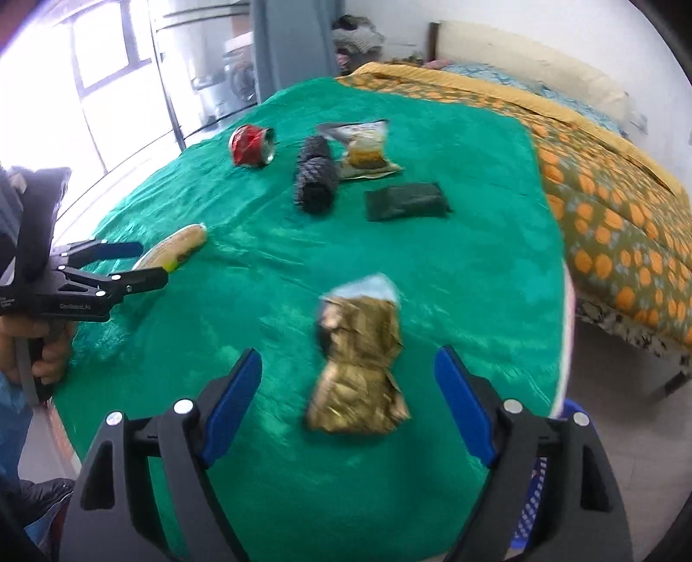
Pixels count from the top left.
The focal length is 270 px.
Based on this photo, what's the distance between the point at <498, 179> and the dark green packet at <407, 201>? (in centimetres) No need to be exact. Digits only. 17
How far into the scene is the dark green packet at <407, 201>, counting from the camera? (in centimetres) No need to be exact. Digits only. 23
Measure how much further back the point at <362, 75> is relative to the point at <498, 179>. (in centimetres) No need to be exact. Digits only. 49
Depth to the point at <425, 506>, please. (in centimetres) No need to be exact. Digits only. 9
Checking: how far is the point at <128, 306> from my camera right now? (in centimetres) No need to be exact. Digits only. 18
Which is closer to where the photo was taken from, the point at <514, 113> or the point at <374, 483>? point at <374, 483>
